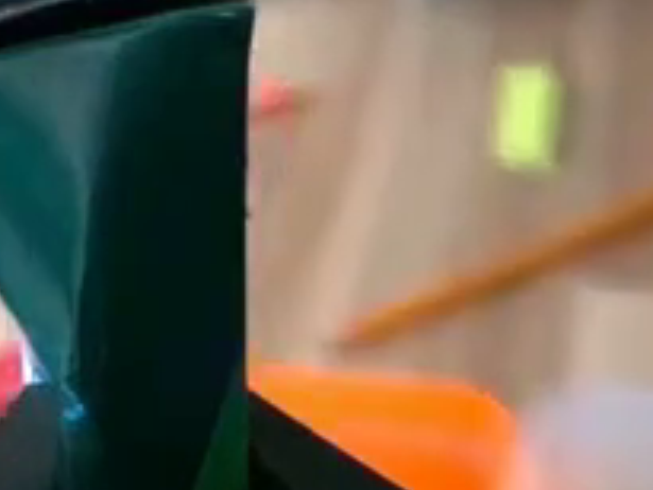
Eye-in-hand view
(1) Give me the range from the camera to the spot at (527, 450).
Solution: Its depth is about 13.8 inches.
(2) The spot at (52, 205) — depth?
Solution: The camera is 2.9 inches from the spot at (52, 205).
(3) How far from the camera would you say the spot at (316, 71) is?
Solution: Maybe 21.1 inches.
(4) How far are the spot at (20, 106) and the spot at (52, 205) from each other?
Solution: Close to 0.3 inches.
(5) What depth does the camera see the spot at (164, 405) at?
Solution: About 3.0 inches from the camera.
